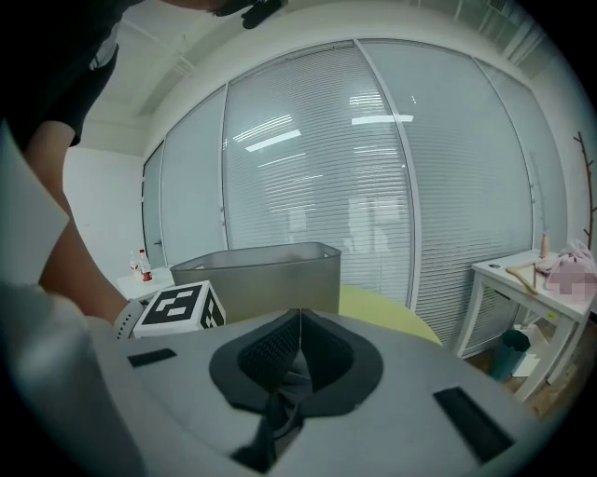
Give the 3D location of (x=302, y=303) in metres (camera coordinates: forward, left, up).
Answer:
(0.230, -0.004, -0.115)

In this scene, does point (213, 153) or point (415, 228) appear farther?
point (213, 153)

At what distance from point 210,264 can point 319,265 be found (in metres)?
0.374

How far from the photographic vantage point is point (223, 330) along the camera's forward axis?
6.7cm

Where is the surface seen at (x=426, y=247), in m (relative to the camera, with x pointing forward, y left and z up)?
(0.543, -0.610, -0.049)

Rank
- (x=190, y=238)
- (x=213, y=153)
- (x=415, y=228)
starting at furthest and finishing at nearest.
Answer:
1. (x=190, y=238)
2. (x=213, y=153)
3. (x=415, y=228)

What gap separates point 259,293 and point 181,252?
4.374 feet

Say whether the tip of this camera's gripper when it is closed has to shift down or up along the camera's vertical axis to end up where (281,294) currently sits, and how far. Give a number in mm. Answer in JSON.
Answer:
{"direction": "down", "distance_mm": 43}

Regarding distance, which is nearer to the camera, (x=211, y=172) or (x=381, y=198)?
(x=381, y=198)

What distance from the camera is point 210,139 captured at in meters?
0.857

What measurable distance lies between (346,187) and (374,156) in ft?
0.696

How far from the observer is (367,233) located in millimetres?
644

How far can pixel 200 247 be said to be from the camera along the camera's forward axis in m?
0.971

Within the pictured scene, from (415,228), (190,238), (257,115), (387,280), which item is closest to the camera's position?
(415,228)

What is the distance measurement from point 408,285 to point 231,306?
2.567ft

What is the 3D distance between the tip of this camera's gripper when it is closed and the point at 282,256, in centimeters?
35.6

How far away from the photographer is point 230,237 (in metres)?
0.876

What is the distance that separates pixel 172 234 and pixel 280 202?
120.5 cm

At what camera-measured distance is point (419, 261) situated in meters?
0.547

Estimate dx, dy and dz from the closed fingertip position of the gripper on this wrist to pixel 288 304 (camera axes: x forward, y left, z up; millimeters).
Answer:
(120, 12, -61)

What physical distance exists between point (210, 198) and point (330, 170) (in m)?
0.831

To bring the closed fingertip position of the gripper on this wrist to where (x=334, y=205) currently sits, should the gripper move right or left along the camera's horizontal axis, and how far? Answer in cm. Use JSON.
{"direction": "right", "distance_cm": 17.7}

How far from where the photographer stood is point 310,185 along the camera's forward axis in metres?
0.699

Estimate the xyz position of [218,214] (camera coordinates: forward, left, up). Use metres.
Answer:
(0.875, 0.554, 0.153)

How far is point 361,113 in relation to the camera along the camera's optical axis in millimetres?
567

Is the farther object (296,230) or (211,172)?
(211,172)

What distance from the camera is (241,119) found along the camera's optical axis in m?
0.773
